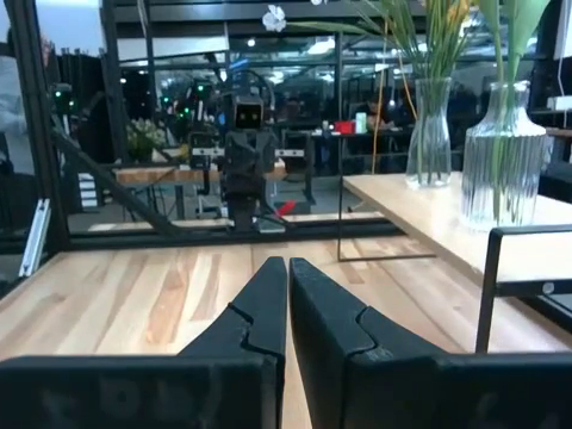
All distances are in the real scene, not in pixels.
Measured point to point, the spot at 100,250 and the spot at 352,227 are 497 millimeters apart.
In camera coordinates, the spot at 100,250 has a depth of 717 millimeters.
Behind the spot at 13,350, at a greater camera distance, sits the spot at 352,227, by 382 millimeters.
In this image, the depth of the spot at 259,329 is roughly 66 millimeters.
